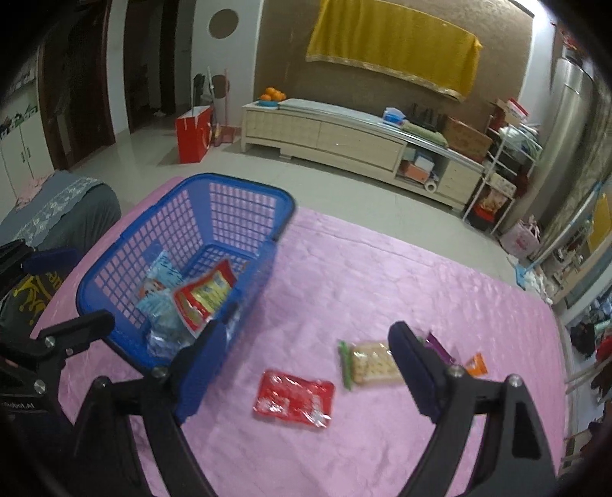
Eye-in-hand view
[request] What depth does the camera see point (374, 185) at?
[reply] 56.2 inches.
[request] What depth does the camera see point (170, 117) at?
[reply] 86.4 inches.
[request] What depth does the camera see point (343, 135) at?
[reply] 50.7 inches.
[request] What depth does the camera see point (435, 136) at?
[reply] 44.3 inches.
